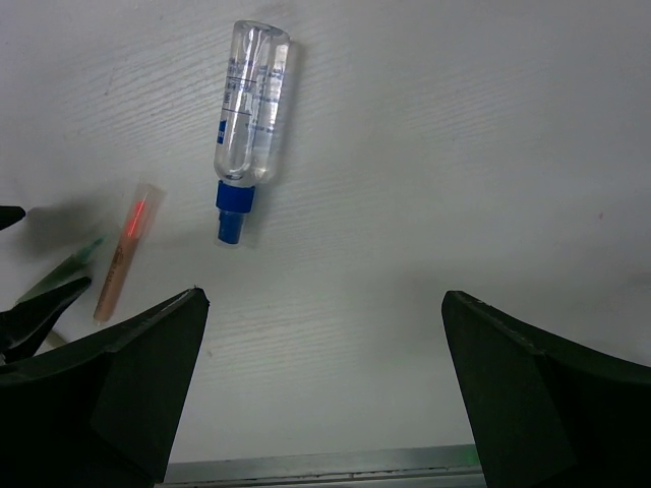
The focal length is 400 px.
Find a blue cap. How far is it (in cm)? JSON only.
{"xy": [234, 198], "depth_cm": 24.1}
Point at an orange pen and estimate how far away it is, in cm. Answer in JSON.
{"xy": [148, 198], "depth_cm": 27.8}
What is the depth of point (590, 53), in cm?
20.8
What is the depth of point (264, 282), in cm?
27.5
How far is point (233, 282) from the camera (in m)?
0.279
